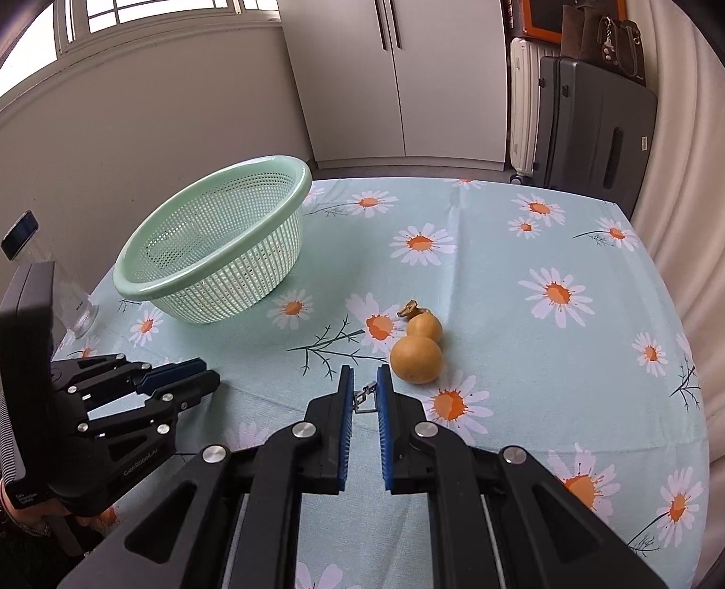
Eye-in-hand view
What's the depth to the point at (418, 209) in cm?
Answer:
~30 cm
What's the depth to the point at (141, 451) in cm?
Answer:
~9 cm
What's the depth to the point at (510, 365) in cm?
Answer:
~17 cm
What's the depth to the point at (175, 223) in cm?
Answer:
~28 cm
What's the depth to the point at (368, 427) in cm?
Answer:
~16 cm
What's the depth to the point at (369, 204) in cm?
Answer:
~33 cm
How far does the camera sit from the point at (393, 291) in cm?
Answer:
~23 cm
